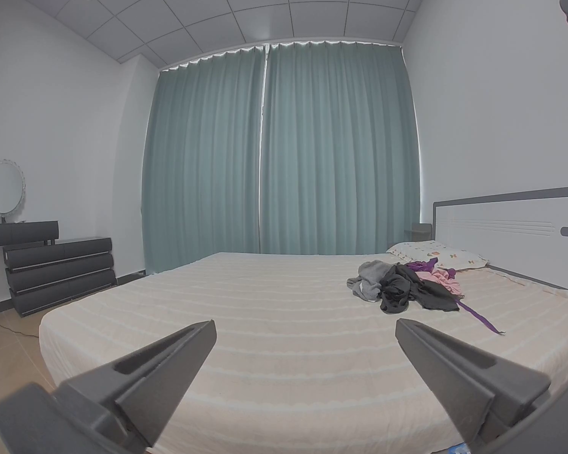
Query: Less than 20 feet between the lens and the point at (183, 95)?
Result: Yes.
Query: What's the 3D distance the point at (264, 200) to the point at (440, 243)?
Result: Around 5.5 feet.
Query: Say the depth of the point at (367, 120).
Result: That's 5.9 feet.
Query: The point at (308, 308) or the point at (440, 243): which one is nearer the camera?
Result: The point at (308, 308), by the look of it.
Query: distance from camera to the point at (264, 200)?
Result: The depth is 6.7 feet.
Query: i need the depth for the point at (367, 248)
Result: Roughly 6.2 feet from the viewpoint.
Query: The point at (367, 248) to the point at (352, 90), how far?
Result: That's roughly 5.7 feet.
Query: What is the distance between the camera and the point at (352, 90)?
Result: Close to 5.9 feet.
